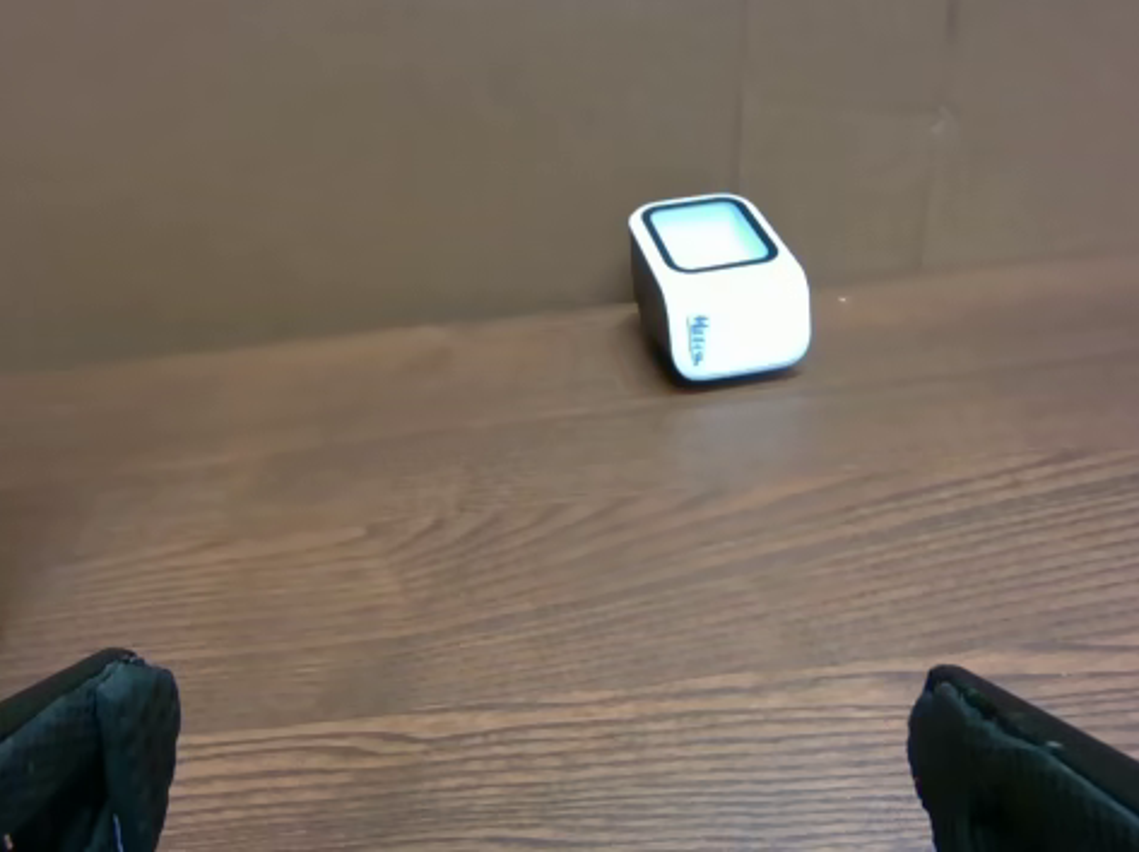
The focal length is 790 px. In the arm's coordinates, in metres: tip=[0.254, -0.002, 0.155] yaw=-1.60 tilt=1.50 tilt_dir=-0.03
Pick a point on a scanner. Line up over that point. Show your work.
Scanner: at (721, 287)
Where the gripper would land: below the image
Error right in the image ≈ 0.101 m
Error up in the image ≈ 0.378 m
Image right, in the arm's axes = (cos(yaw), sin(yaw)) = (cos(-1.60), sin(-1.60)) = (-0.029, -1.000)
Image up, in the arm's axes = (-sin(yaw), cos(yaw)) = (1.000, -0.029)
Move = error right × image right + error up × image up = 0.101 × (-0.029, -1.000) + 0.378 × (1.000, -0.029) = (0.375, -0.112) m
Goal = tip + move = (0.254, -0.002) + (0.375, -0.112) = (0.629, -0.114) m
Length of the move = √(0.375² + (-0.112)²) = 0.391 m
Lined up already (within 0.02 m)? 0.391 ≥ 0.02, so no
